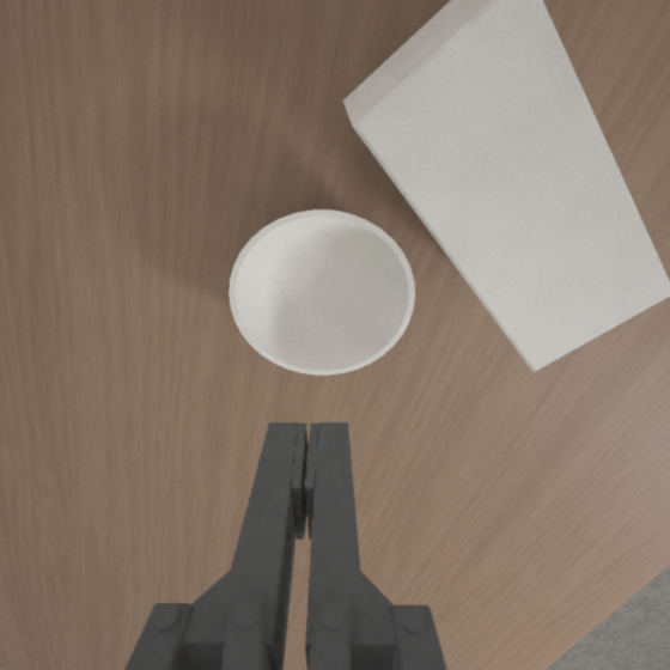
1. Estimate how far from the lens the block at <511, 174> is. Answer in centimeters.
13.3 centimetres.
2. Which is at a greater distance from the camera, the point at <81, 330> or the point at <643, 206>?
The point at <81, 330>.
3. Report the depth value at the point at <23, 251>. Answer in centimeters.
23.0 centimetres.
